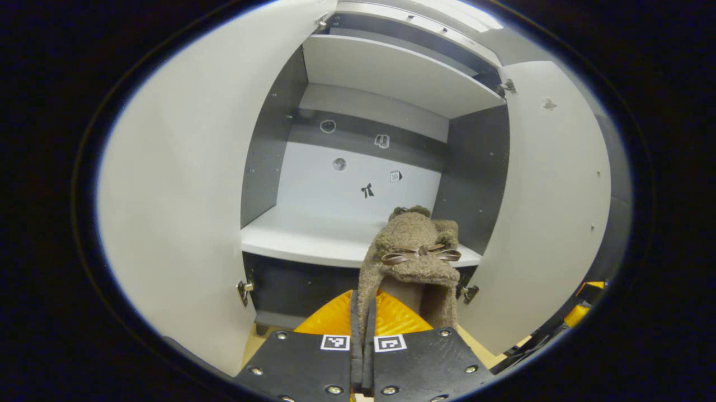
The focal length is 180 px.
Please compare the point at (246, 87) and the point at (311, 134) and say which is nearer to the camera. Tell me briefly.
Closer: the point at (246, 87)
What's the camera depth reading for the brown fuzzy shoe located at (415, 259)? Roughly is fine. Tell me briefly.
Roughly 13 cm from the viewpoint.
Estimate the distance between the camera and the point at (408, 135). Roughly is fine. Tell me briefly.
Estimated at 50 cm.
